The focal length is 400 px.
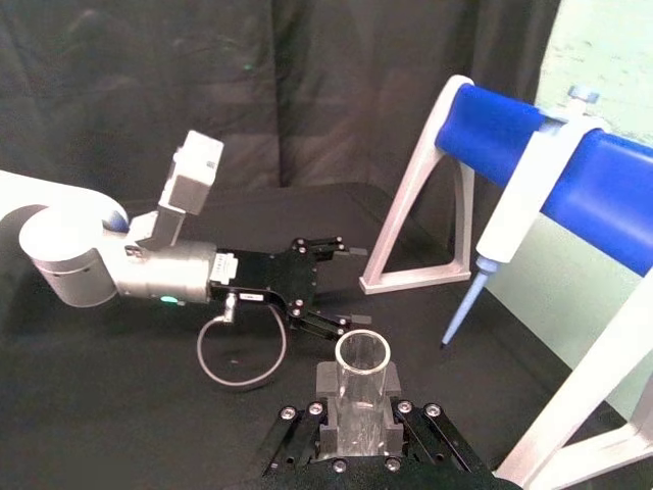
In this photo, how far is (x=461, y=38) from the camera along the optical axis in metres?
0.66

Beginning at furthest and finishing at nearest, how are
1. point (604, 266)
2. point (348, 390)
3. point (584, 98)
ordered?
point (604, 266) → point (584, 98) → point (348, 390)

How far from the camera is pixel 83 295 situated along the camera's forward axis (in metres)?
0.36

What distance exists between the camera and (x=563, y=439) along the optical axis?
0.924 feet

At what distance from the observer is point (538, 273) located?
84.1 cm

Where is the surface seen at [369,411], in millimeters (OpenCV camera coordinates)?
(15, 58, 140)

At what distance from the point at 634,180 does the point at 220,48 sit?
1.972 feet

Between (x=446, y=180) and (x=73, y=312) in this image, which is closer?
(x=73, y=312)

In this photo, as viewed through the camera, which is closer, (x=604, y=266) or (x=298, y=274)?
(x=298, y=274)

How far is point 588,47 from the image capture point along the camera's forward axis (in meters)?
0.67

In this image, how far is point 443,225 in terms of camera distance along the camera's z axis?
34.59 inches

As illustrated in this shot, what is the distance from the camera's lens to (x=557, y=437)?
28.2 cm

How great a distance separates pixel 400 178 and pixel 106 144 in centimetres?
55.3

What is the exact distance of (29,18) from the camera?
56.2cm

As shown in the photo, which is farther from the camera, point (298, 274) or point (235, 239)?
point (235, 239)

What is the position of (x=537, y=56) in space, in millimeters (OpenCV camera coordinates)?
(347, -311, 654)

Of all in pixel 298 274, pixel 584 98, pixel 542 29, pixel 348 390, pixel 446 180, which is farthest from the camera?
pixel 446 180

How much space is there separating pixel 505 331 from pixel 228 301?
0.35m

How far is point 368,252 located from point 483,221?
322mm

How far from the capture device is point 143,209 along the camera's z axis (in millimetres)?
710

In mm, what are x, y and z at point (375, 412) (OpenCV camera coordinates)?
(17, 58, 140)

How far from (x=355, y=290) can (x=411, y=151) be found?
381mm

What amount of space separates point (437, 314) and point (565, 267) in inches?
16.09
